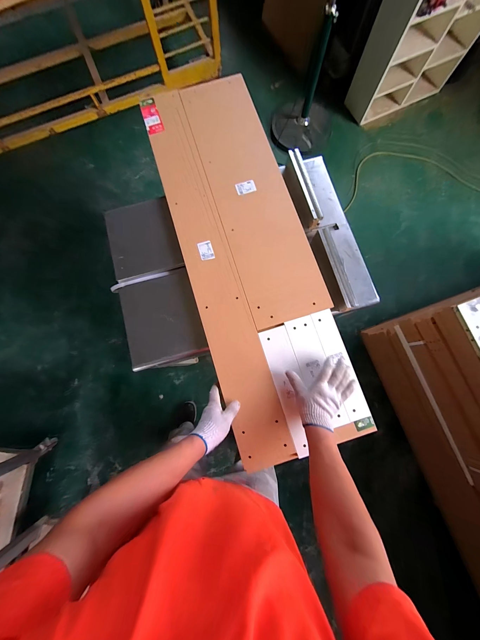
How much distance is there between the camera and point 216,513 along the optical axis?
1.125 ft

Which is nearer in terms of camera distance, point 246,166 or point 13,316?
point 246,166

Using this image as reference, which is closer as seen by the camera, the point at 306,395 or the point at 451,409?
the point at 306,395

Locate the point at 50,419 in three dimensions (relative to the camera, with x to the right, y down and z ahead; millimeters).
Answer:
(-1137, 596, 1369)

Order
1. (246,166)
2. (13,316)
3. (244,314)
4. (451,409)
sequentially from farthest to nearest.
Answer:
(13,316) > (451,409) > (246,166) > (244,314)

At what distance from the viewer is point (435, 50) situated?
134.3 centimetres

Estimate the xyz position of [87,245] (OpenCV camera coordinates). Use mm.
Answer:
(-1075, -524, 1603)

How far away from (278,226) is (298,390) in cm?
46.4

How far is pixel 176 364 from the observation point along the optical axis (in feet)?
4.072

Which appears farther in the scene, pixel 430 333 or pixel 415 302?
pixel 415 302

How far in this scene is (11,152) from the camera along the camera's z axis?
51.91 inches

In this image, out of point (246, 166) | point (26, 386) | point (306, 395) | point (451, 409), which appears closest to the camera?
point (306, 395)

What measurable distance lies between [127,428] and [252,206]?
134.0cm

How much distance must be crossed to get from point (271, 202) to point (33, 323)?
1641mm

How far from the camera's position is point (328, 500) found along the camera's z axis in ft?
1.323

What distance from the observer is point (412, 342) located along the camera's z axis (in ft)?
2.860

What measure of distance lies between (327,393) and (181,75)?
184.1 centimetres

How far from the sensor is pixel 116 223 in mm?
690

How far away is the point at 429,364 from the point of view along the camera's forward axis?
859mm

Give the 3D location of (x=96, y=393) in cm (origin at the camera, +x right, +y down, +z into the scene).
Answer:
(-85.5, 43.9, 136.0)

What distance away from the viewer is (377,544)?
1.134 feet

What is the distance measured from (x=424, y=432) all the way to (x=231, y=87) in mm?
1632

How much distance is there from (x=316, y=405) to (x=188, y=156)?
0.813 m
